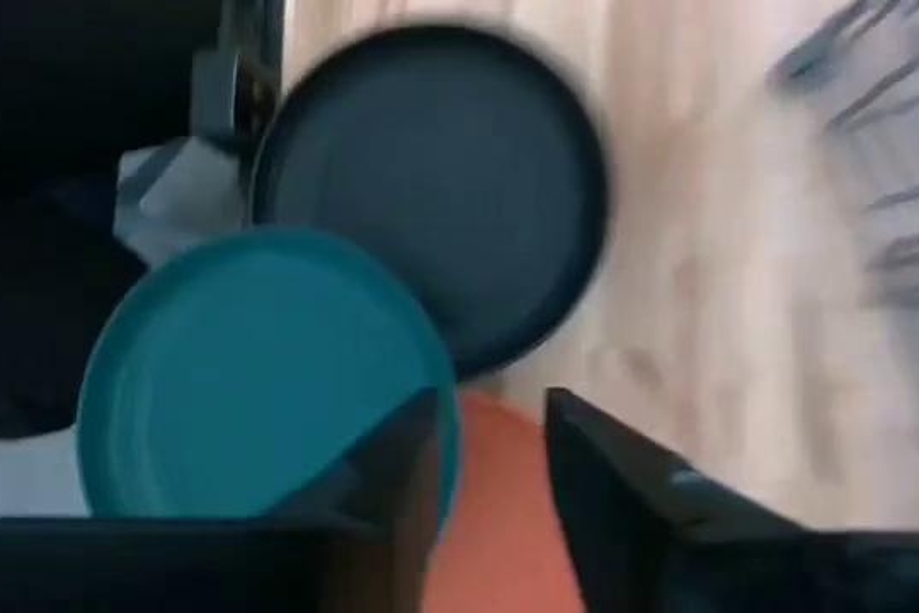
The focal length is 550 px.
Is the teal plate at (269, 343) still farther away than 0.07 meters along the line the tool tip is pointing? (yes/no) Yes.
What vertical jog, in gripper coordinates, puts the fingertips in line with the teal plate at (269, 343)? 0.057 meters down.
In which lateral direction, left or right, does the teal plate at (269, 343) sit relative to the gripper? Left.
